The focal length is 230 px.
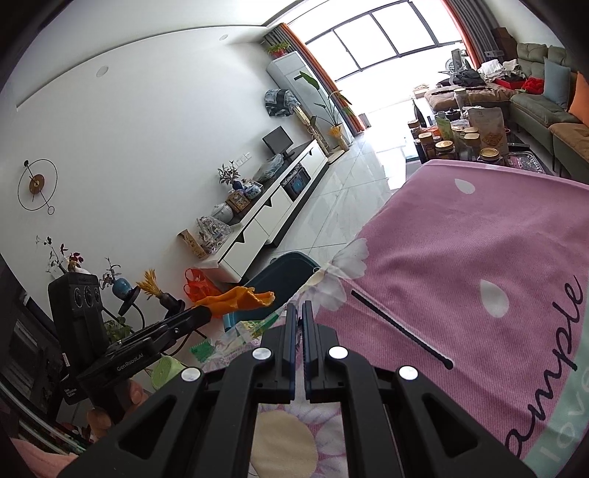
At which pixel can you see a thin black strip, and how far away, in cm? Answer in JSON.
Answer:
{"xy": [401, 331], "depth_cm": 15.1}

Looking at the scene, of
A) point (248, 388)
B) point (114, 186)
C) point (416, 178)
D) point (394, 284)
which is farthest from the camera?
point (114, 186)

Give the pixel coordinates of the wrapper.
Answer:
[236,336]

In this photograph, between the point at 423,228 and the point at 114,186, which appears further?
the point at 114,186

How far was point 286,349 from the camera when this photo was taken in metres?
0.084

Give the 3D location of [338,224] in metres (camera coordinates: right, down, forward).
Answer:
(0.310, -0.222, 1.677)

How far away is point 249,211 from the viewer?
5.778ft

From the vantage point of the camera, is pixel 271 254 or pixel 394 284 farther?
pixel 271 254

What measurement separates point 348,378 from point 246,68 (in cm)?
333.8

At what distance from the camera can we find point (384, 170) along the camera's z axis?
186.2 cm

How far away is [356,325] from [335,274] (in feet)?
0.217

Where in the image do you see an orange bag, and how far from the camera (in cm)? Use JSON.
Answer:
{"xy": [199, 283], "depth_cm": 145.6}

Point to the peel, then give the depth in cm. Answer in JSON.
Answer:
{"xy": [239, 298], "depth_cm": 21.8}

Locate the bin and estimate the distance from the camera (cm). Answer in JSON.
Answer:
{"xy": [284, 270], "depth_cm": 45.5}

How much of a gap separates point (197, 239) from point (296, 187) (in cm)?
105.3

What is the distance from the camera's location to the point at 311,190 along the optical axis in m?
2.363

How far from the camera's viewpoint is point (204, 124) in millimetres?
1795

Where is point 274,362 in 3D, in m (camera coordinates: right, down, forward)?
(-0.009, 0.041, 0.079)

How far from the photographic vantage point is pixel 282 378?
0.071 meters

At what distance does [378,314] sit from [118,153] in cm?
200.2

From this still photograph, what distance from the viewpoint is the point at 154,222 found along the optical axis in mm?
1471

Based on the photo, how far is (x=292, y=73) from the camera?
2.318 m
